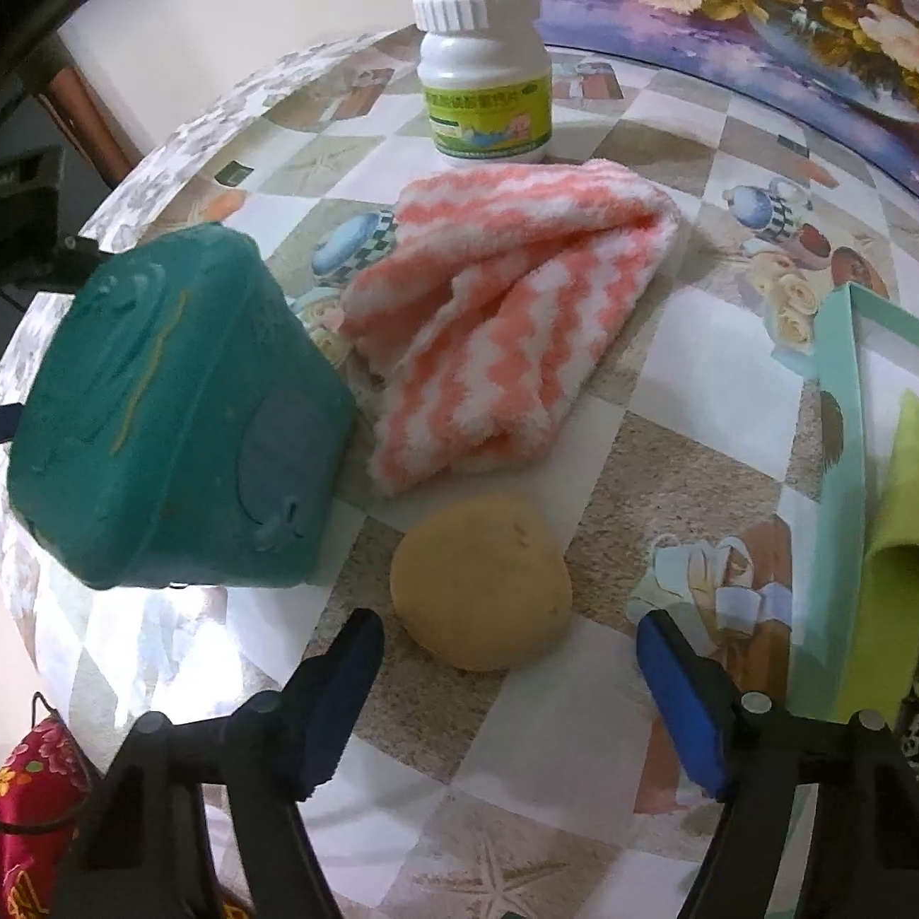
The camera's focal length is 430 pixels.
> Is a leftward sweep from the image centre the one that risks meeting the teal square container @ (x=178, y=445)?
yes
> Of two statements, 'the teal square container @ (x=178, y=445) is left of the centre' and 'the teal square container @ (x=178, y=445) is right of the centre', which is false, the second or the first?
the second
